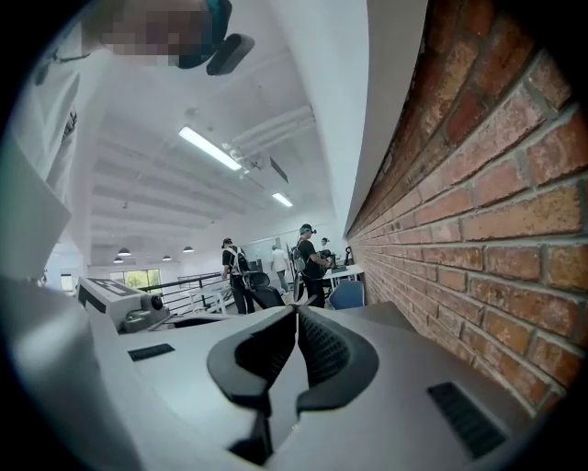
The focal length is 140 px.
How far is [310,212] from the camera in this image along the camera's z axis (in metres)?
4.974

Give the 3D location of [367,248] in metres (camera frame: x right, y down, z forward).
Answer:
(0.713, 0.116, 1.318)

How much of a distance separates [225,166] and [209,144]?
1.276 metres

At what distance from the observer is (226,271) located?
94.86 inches

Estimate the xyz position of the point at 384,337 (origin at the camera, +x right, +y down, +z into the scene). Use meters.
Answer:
(0.364, 0.416, 0.452)

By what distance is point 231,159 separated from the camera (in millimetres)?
2005

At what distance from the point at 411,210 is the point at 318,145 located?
263.4 cm

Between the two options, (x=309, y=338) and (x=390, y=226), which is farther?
(x=390, y=226)

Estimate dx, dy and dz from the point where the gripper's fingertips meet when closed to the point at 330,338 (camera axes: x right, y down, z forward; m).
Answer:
(0.027, 0.009, -0.034)

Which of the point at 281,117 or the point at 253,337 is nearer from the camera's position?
the point at 253,337

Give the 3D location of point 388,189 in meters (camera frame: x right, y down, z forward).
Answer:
(0.409, -0.214, 0.546)

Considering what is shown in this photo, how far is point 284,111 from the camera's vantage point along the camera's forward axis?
1662 mm

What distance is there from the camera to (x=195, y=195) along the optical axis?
134.36 inches

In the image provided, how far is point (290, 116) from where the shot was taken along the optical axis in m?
1.423

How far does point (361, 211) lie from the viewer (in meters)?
1.223

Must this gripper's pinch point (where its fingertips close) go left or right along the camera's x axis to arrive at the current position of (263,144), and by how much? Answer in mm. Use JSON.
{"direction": "left", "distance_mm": 494}

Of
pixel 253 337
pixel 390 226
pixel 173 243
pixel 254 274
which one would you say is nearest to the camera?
pixel 253 337

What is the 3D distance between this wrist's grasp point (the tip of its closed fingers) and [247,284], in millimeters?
1398

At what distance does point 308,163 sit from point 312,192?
5.130 ft

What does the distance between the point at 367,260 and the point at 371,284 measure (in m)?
0.281

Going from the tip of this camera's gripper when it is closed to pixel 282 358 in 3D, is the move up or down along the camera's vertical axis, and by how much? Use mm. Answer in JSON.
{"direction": "down", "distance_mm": 36}

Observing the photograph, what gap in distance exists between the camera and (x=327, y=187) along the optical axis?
420.7cm

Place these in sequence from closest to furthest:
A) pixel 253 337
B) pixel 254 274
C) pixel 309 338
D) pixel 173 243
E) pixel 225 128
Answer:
pixel 253 337, pixel 309 338, pixel 254 274, pixel 225 128, pixel 173 243

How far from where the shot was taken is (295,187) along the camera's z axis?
13.038 ft

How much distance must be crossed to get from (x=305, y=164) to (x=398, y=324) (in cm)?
324.0

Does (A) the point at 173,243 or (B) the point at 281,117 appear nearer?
(B) the point at 281,117

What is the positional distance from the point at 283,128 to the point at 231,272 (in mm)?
2513
